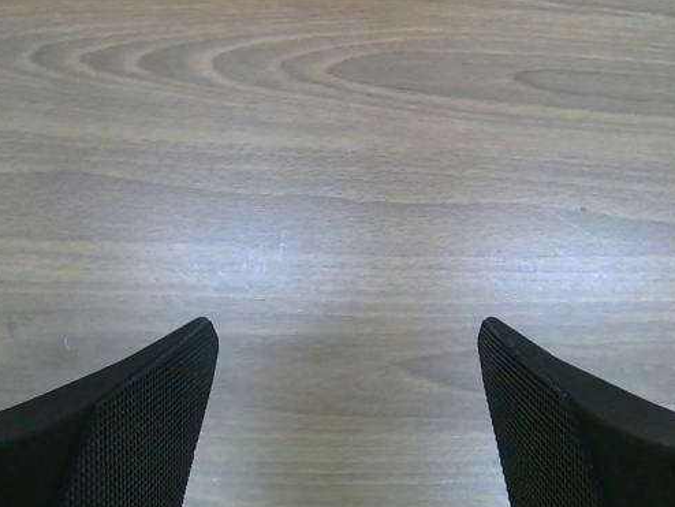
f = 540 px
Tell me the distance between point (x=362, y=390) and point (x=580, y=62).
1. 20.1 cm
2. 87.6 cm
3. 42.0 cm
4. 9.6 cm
1. 20.1 cm
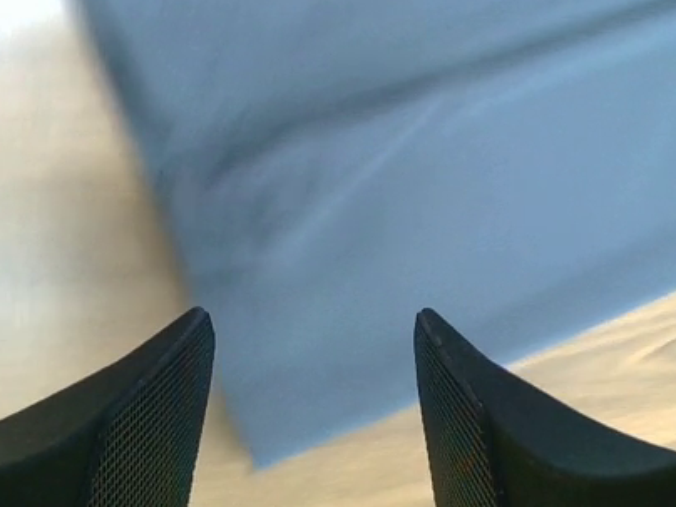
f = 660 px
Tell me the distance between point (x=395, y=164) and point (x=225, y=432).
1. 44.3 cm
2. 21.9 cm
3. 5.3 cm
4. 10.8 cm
4. 10.8 cm
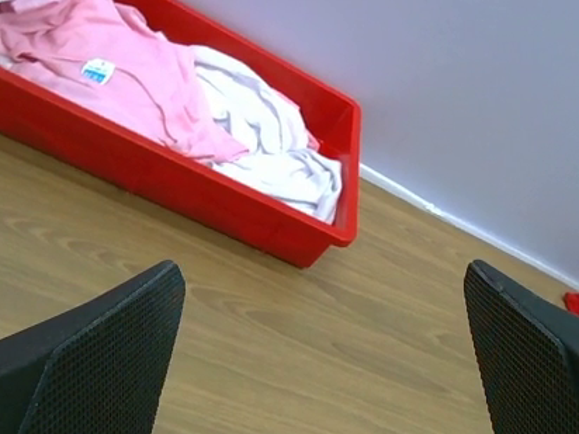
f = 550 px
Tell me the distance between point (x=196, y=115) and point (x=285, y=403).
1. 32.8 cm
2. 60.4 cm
1. 32.8 cm
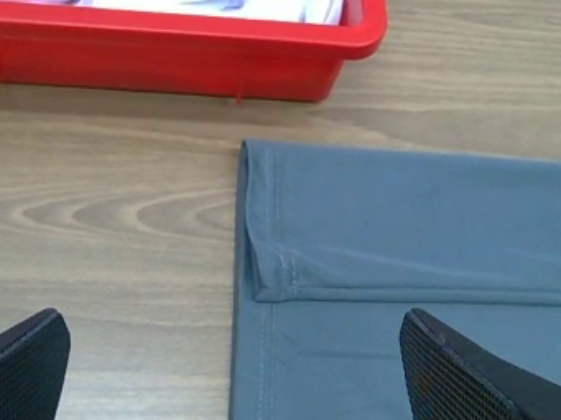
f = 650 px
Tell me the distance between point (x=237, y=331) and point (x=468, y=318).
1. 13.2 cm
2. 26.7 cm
1. 13.2 cm
